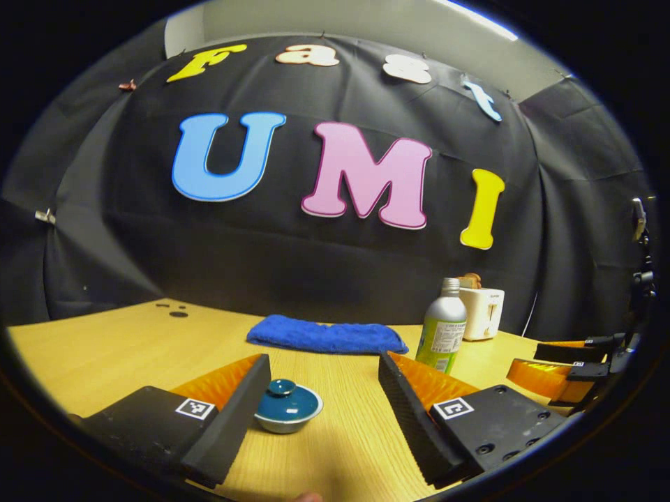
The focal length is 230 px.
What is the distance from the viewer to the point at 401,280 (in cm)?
62.8

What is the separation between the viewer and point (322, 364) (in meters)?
0.349

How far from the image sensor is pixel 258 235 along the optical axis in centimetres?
56.1

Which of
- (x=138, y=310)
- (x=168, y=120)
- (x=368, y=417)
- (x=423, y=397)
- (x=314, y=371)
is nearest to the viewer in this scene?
(x=423, y=397)

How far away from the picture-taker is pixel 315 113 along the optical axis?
0.554 metres

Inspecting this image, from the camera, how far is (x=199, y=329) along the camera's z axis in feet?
1.380

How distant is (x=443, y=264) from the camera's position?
0.637 metres

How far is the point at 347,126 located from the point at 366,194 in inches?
9.90

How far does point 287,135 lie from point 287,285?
482 millimetres

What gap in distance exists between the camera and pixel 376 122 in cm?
58.6

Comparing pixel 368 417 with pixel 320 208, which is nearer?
pixel 368 417

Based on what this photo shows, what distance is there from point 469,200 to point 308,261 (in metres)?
0.572

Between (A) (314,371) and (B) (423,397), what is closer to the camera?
(B) (423,397)

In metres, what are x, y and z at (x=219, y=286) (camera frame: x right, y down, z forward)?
(-0.325, 0.114, 0.563)

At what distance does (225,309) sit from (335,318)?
0.322 m

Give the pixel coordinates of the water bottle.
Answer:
(442, 325)

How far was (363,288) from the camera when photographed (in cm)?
61.5

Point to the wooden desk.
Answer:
(109, 348)

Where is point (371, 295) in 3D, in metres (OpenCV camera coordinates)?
(0.105, 0.145, 0.619)
